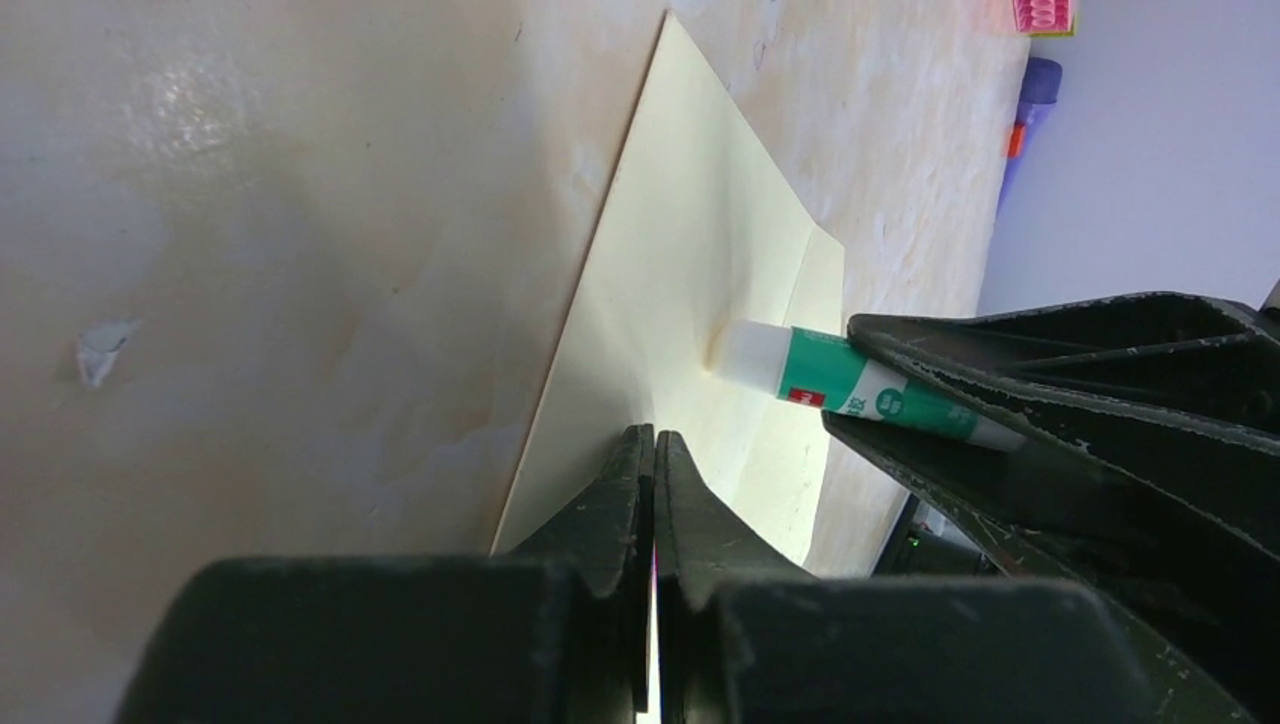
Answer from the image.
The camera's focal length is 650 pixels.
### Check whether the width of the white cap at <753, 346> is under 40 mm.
yes

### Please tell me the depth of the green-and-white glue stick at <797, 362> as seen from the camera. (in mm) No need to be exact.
161

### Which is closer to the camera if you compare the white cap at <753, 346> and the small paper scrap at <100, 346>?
small paper scrap

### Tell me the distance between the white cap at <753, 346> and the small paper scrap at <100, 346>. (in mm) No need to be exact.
130

